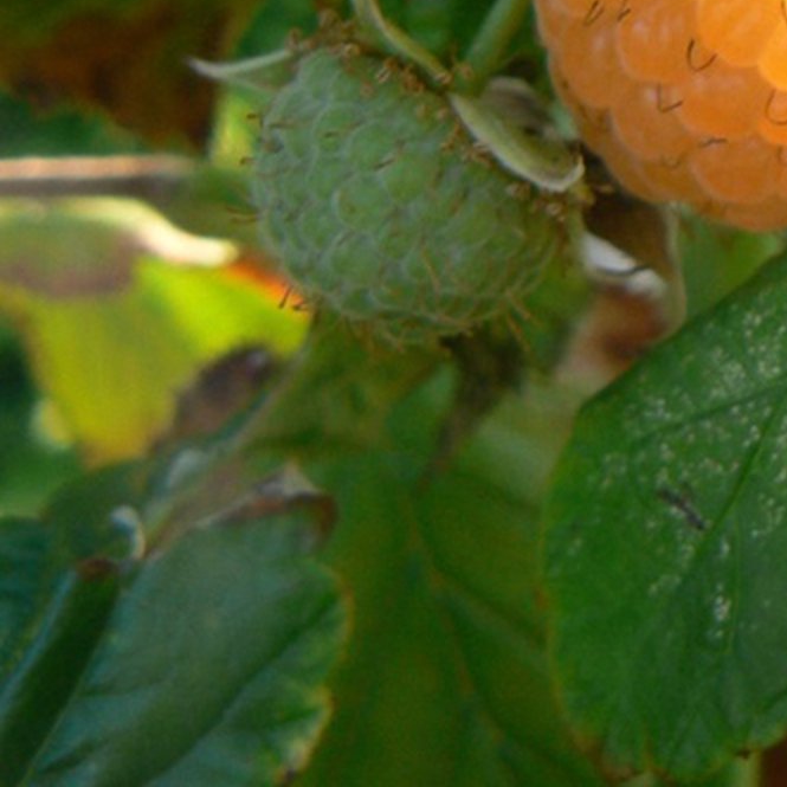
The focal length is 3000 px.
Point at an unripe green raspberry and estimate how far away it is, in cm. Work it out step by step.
Location: (393, 200)
Edges: (275, 98), (513, 309)
Size in the image = √((513 − 275)² + (309 − 98)²) = 318 px
Actual size ≈ 1.4 cm
Distance from the camera = focal length × actual size / size in the image = 3000 × 1.4 / 318 = 13.2 cm
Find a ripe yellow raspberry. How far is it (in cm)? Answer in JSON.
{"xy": [752, 12], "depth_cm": 12.2}
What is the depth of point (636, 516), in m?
0.126
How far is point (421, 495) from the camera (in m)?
0.166
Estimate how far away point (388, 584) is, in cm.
16.3
